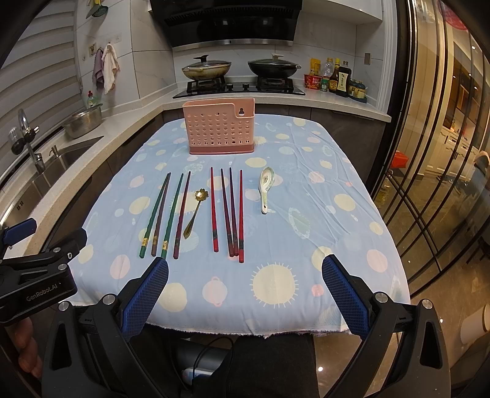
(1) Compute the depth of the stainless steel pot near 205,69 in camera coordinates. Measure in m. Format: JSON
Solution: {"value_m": 0.877}
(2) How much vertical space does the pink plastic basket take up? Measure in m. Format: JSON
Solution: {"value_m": 0.142}
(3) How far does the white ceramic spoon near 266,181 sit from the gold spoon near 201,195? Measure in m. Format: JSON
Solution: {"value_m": 0.142}
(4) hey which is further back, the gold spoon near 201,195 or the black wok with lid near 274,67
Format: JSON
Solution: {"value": "black wok with lid"}
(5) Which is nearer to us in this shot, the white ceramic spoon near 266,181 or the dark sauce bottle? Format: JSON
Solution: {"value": "white ceramic spoon"}
